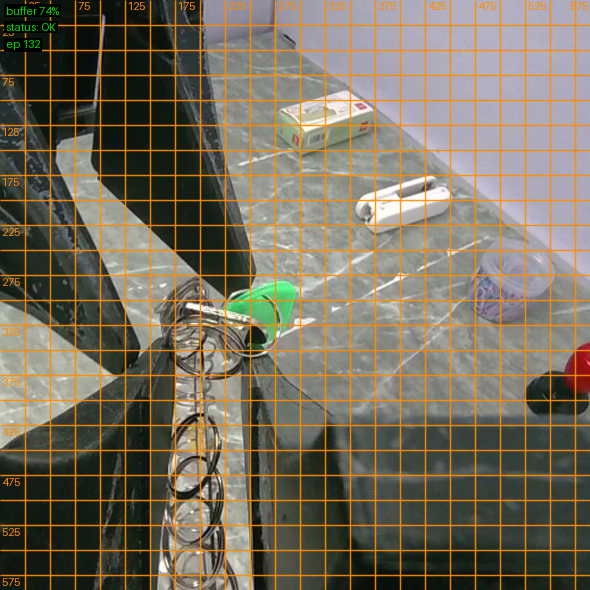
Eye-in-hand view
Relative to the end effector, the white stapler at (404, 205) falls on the right.
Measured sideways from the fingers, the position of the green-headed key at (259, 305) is 1.1 cm to the right.
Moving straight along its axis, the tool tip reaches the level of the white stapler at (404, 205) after 31.4 cm.
